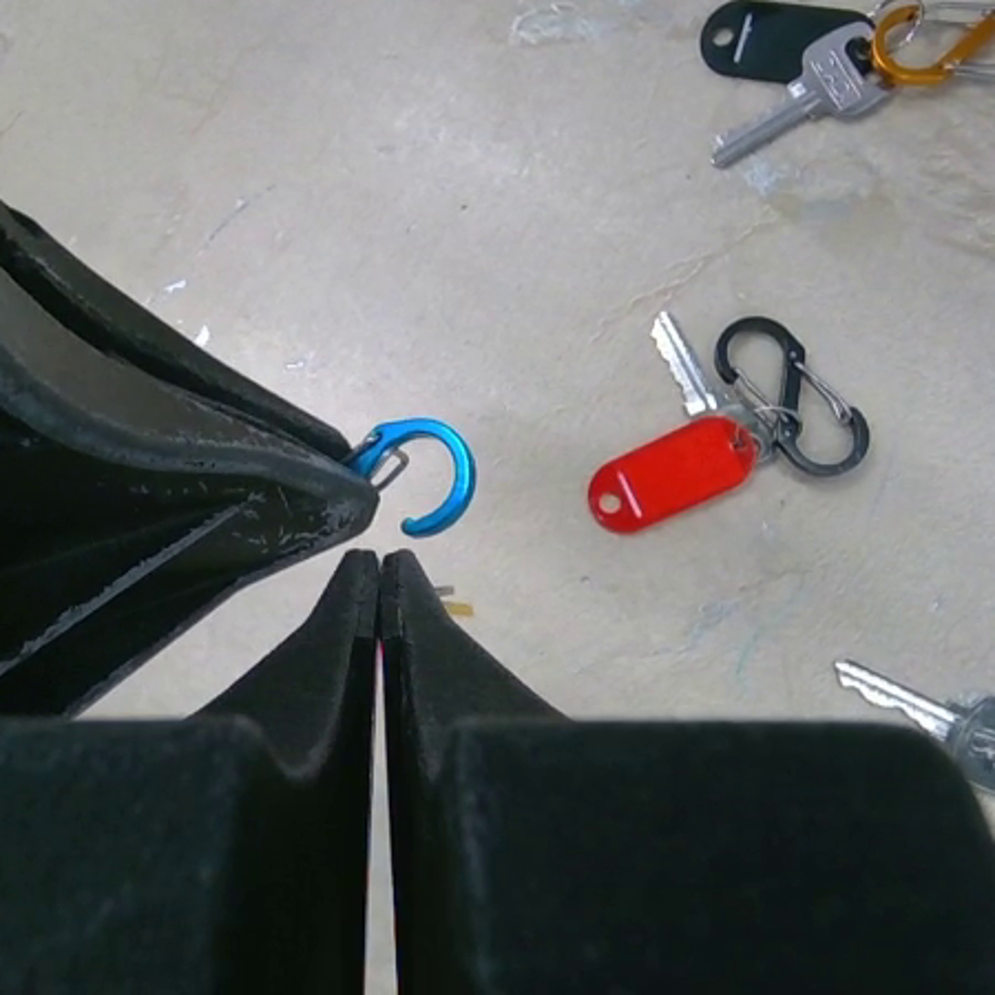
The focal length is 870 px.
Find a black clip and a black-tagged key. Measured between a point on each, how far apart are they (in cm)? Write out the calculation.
Black clip: at (786, 421), depth ≈ 23.8 cm
Black-tagged key: at (752, 38), depth ≈ 25.3 cm
Offset in the image plane ≈ 11.4 cm
Depth offset = 25.3 - 23.8 = 1.5 cm
Distance = √(offset in the image plane² + depth offset²) = √(11.4² + 1.5²) = 11.5 cm
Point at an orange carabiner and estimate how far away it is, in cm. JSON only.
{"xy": [993, 16], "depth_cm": 23.3}
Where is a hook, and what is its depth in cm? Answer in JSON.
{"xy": [383, 443], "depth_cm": 16.5}
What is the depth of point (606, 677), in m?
0.255
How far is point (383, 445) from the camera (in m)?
0.164
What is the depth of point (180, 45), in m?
0.314
